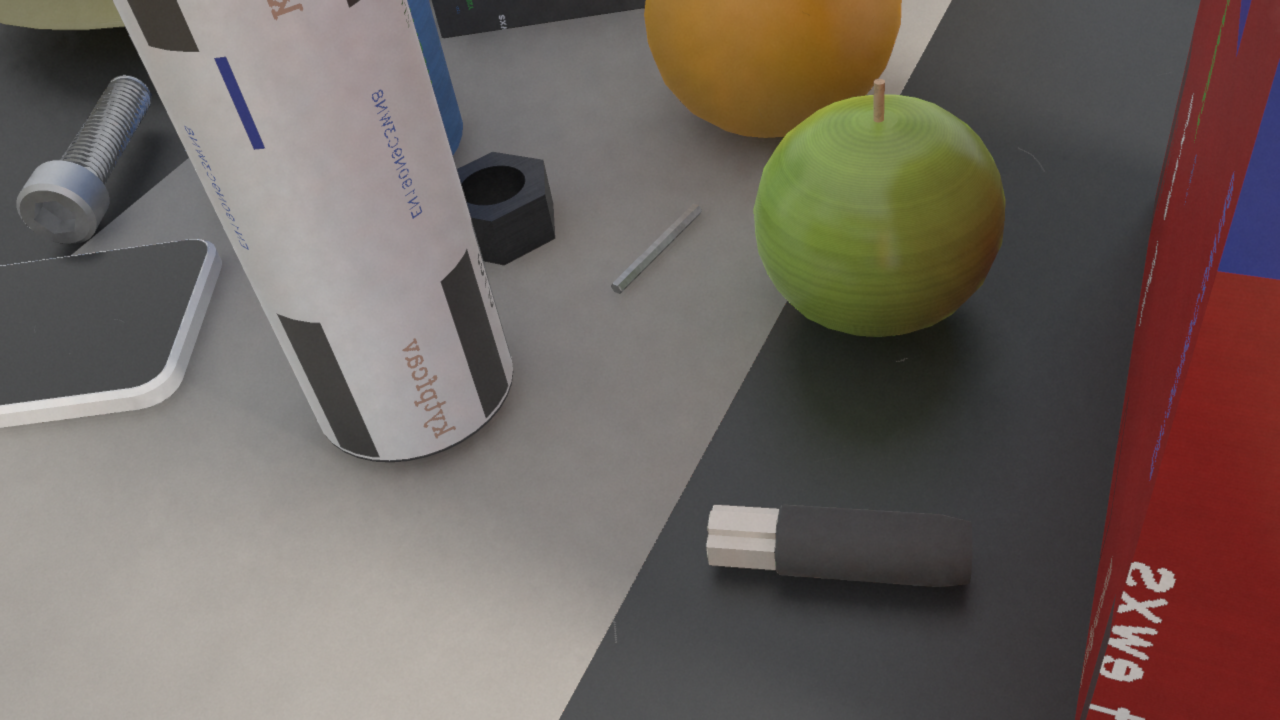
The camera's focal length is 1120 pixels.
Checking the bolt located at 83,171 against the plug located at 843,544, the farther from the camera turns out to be the bolt.
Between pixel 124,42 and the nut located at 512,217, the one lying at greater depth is pixel 124,42.
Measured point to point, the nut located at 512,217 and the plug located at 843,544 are 14.8 cm apart.
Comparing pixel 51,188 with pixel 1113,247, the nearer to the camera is pixel 1113,247.
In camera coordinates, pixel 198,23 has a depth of 19.8 cm.
